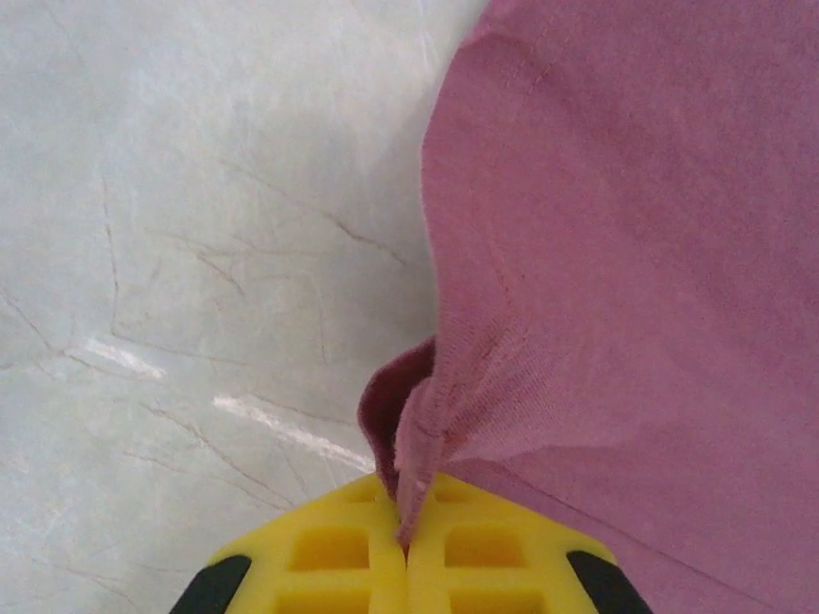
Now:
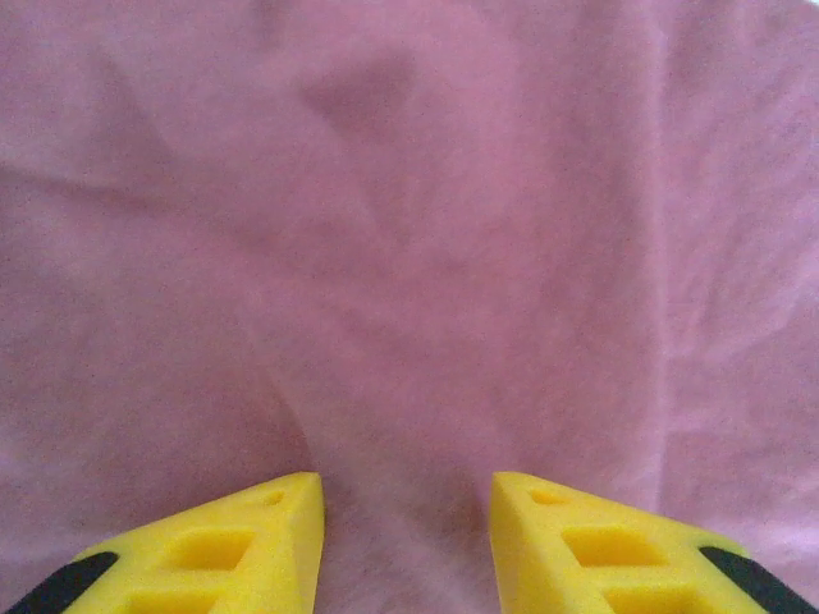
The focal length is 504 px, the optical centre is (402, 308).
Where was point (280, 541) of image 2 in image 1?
on the gripper
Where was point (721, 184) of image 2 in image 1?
out of view
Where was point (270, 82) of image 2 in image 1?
out of view
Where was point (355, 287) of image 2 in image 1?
out of view
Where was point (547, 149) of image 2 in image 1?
out of view
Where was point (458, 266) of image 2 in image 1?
out of view
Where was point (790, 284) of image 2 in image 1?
out of view
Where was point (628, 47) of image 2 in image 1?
out of view
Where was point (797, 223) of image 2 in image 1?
out of view
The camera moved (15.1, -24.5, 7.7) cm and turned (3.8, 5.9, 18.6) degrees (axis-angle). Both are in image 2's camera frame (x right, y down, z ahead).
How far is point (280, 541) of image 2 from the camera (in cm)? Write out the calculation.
In image 1: it moves with the camera, so can't triangulate
Depth ≈ 6.6 cm
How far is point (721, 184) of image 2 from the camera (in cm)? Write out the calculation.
In image 1: out of view, so can't triangulate
Depth ≈ 12.4 cm
